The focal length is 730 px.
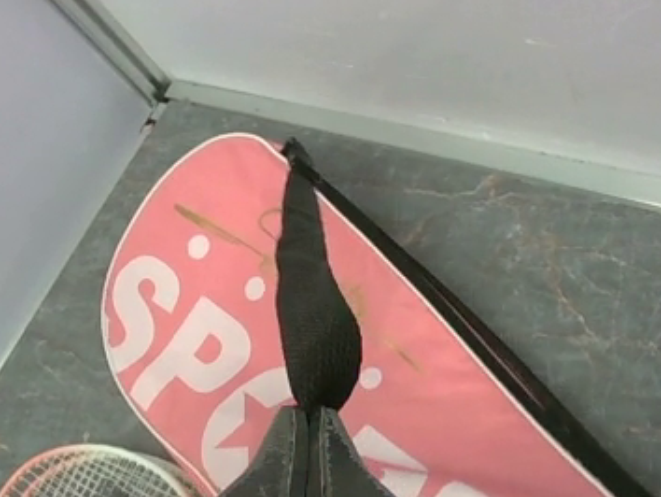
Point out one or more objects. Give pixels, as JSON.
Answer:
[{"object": "black strap", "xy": [312, 311]}]

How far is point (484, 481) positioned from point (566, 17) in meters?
0.275

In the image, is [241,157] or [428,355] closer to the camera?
[428,355]

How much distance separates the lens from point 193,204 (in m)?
0.654

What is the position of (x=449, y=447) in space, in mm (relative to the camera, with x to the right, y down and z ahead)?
(75, 125, 451)

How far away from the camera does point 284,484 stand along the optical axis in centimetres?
9.8

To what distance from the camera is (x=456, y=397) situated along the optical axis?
468mm

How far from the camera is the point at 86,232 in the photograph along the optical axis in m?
0.732

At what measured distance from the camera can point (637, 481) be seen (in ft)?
1.326

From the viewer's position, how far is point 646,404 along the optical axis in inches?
16.83

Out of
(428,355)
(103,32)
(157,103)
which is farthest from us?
(157,103)

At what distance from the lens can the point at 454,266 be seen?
530mm

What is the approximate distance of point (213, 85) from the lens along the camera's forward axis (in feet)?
2.506

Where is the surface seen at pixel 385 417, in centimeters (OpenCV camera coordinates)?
(3.7, 11.3, 48.2)

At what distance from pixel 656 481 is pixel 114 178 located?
1.889ft

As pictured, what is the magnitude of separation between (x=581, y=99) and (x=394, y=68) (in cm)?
14.7

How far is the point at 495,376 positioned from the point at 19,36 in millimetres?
546

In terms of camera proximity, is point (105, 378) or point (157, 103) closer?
point (105, 378)
